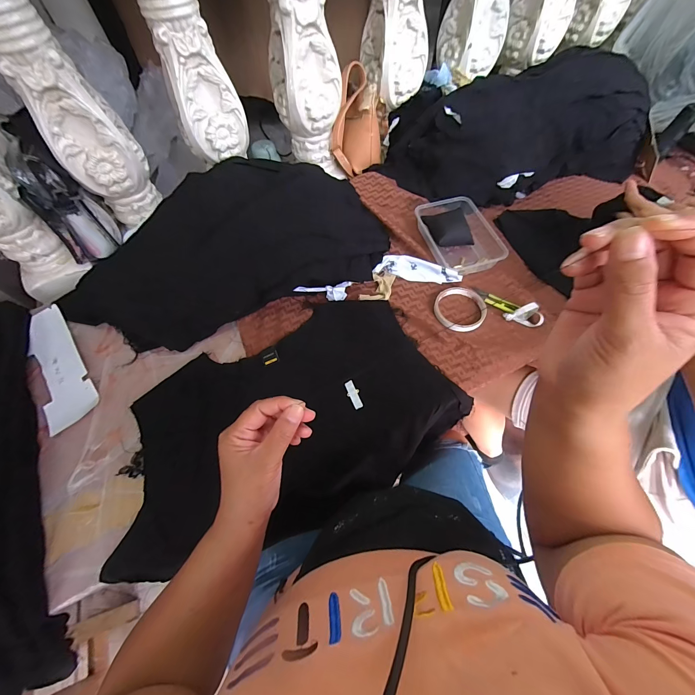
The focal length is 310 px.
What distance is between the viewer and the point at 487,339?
19.38 inches

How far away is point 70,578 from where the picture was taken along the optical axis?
37.1 centimetres

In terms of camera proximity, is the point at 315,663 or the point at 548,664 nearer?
the point at 548,664

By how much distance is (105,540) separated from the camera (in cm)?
38.5

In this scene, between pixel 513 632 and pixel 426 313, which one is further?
pixel 426 313

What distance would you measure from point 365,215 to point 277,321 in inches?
11.05

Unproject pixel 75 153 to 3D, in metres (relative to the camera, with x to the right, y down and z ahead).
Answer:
(-0.430, -0.307, 0.483)

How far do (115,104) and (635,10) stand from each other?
132.0 centimetres

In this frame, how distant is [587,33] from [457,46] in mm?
414

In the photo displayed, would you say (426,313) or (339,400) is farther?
(426,313)

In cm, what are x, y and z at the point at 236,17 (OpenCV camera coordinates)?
(-30.5, -90.2, 83.6)

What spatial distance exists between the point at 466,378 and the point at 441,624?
32.1 centimetres

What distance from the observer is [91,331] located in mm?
536

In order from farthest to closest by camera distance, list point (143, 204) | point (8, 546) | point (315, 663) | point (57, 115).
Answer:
point (143, 204) > point (57, 115) > point (8, 546) > point (315, 663)

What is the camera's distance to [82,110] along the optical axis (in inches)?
17.97

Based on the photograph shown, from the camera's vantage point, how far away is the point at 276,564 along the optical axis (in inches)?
18.40

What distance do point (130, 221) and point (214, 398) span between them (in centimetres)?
41.6

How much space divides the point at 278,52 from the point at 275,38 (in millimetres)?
19

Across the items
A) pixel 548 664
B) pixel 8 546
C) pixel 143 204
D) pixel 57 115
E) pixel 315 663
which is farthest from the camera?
pixel 143 204

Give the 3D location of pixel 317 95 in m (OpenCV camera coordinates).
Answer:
(-0.057, -0.484, 0.585)

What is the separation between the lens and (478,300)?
52.8 cm

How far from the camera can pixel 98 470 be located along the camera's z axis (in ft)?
1.391

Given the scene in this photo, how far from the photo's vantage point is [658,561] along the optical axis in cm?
20.2
